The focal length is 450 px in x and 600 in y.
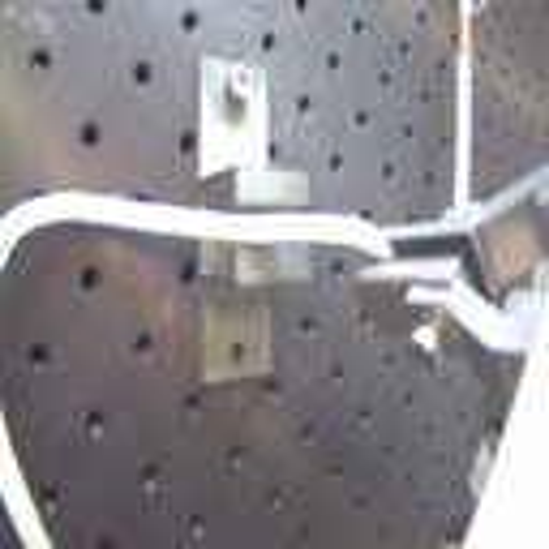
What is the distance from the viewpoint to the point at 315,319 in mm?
184

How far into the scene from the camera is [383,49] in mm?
208

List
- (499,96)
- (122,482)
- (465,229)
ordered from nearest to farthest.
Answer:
(465,229)
(122,482)
(499,96)

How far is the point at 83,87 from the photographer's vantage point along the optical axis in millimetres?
128

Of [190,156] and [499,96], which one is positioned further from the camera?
[499,96]

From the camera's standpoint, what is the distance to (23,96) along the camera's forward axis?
4.61 inches

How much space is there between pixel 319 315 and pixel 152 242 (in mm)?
74

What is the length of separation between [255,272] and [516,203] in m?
0.075

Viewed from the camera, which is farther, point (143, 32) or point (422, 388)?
point (422, 388)

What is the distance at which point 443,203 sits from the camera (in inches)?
9.31

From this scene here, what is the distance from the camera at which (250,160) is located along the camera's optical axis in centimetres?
16.0

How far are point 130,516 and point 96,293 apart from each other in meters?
0.058

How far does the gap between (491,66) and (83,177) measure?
0.266 m

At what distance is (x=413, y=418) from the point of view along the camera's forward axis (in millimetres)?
224

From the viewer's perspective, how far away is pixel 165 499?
0.146 m

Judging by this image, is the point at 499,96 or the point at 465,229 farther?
the point at 499,96

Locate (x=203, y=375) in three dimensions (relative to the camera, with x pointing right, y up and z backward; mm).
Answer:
(-26, -25, -152)

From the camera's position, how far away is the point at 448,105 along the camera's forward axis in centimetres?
24.1

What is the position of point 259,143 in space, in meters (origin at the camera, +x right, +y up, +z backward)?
(-0.007, 0.037, -0.162)

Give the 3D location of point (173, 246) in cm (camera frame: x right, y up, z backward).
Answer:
(-3.5, 0.8, -14.8)

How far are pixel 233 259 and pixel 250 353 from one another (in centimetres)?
4.0

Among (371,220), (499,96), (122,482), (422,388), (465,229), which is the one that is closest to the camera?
(465,229)

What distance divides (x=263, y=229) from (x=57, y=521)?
95 mm
